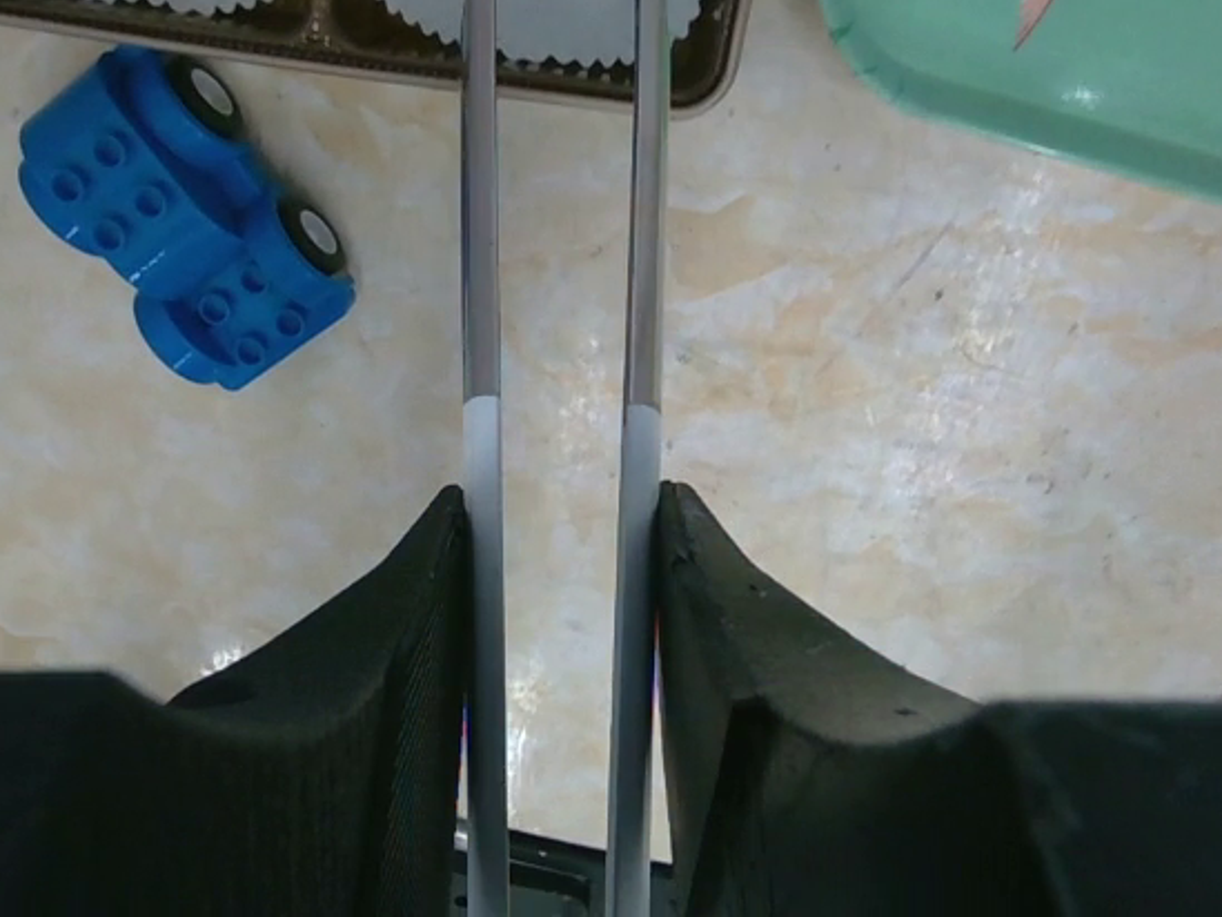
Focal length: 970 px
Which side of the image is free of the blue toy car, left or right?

Right

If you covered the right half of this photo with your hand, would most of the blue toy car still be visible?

Yes

